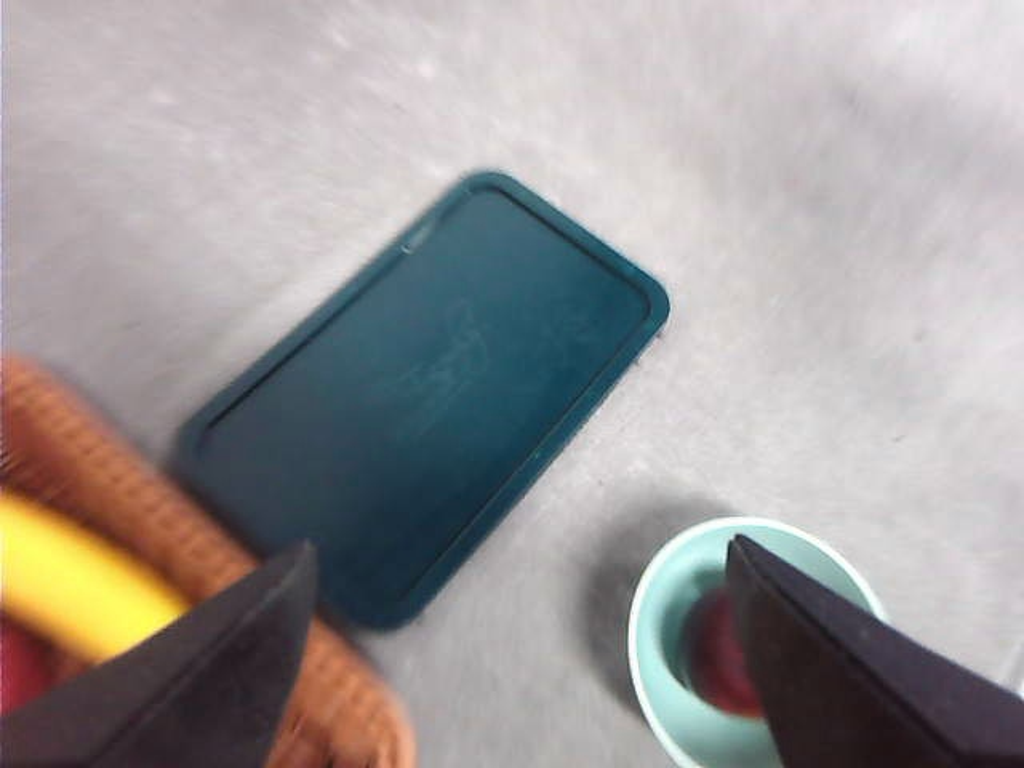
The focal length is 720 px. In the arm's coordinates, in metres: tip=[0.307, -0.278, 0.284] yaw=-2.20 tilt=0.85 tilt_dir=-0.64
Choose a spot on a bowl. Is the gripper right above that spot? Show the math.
Bowl: pixel (672, 600)
Spot straight below the gripper: (521, 701)
Offset right in the image ~ 0.078 m
Offset up in the image ~ 0.047 m
Image right, in the arm's axes = (cos(yaw), sin(yaw)) = (cos(-2.20), sin(-2.20)) = (-0.589, -0.808)
Image up, in the arm's axes = (-sin(yaw), cos(yaw)) = (0.808, -0.589)
Move = offset right * image right + offset up * image up = 0.078 * (-0.589, -0.808) + 0.047 * (0.808, -0.589) = (-0.008, -0.091) m
Target = tip + move = (0.307, -0.278) + (-0.008, -0.091) = (0.299, -0.369) m
Length of the move = sqrt((-0.008)**2 + (-0.091)**2) = 0.091 m
Lined up (within 0.02 m)? 0.091 >= 0.02, so no
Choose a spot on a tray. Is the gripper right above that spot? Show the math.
Tray: pixel (434, 386)
Spot straight below the gripper: (521, 701)
Offset right in the image ~ -0.049 m
Offset up in the image ~ 0.165 m
Image right, in the arm's axes = (cos(yaw), sin(yaw)) = (cos(-2.20), sin(-2.20)) = (-0.589, -0.808)
Image up, in the arm's axes = (-sin(yaw), cos(yaw)) = (0.808, -0.589)
Move = offset right * image right + offset up * image up = -0.049 * (-0.589, -0.808) + 0.165 * (0.808, -0.589) = (0.162, -0.058) m
Target = tip + move = (0.307, -0.278) + (0.162, -0.058) = (0.469, -0.336) m
Length of the move = sqrt(0.162**2 + (-0.058)**2) = 0.172 m
Lined up (within 0.02 m)? 0.172 >= 0.02, so no
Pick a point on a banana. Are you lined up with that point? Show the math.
Banana: pixel (72, 584)
Spot straight below the gripper: (521, 701)
Offset right in the image ~ -0.193 m
Offset up in the image ~ 0.041 m
Image right, in the arm's axes = (cos(yaw), sin(yaw)) = (cos(-2.20), sin(-2.20)) = (-0.589, -0.808)
Image up, in the arm's axes = (-sin(yaw), cos(yaw)) = (0.808, -0.589)
Move = offset right * image right + offset up * image up = -0.193 * (-0.589, -0.808) + 0.041 * (0.808, -0.589) = (0.147, 0.132) m
Target = tip + move = (0.307, -0.278) + (0.147, 0.132) = (0.454, -0.146) m
Length of the move = sqrt(0.147**2 + 0.132**2) = 0.198 m
Lined up (within 0.02 m)? 0.198 >= 0.02, so no
